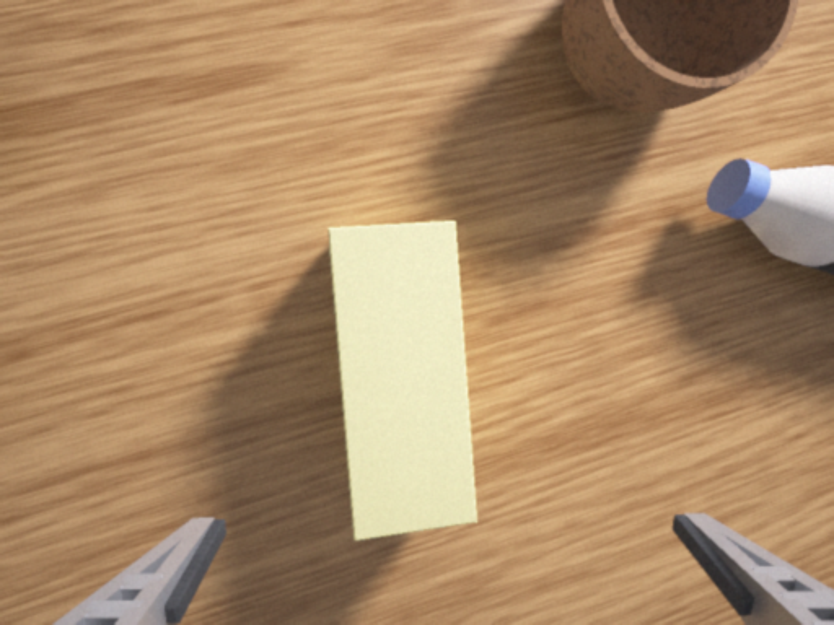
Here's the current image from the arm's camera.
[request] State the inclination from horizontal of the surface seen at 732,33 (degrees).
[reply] 80
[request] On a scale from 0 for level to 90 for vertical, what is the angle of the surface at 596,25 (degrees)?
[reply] 89
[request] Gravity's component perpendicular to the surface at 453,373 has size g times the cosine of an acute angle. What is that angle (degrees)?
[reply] 0
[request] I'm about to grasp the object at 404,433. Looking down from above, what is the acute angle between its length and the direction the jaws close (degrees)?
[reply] 86
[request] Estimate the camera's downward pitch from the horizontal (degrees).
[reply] 81
